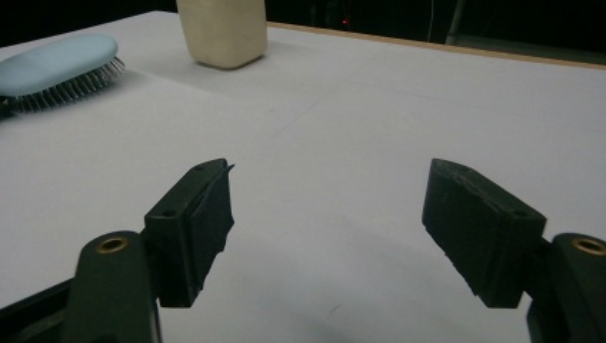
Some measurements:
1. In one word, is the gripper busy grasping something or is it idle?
Idle
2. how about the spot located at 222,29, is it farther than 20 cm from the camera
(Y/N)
Y.
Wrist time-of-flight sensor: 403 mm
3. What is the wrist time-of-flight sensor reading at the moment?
The wrist time-of-flight sensor reads 403 mm.
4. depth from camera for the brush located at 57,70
29.4 cm.
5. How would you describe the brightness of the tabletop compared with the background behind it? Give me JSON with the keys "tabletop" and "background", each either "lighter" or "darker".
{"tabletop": "lighter", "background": "darker"}
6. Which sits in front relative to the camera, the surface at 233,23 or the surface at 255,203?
The surface at 255,203.
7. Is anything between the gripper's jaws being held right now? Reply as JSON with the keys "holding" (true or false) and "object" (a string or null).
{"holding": false, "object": null}
